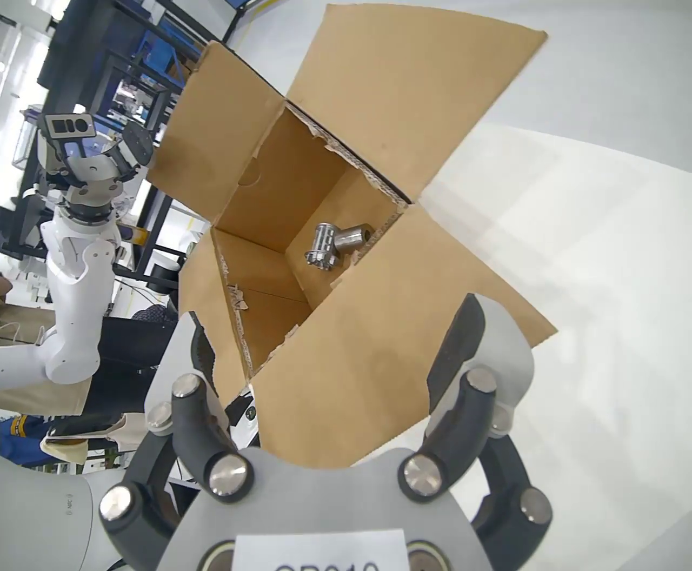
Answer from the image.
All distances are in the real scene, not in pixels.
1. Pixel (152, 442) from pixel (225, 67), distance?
442 millimetres
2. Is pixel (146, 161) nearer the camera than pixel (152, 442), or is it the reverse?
Pixel (152, 442)
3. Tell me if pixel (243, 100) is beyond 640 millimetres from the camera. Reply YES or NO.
NO
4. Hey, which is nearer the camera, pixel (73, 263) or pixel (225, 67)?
Pixel (225, 67)
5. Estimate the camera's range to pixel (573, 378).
219 millimetres
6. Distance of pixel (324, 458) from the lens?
201 millimetres
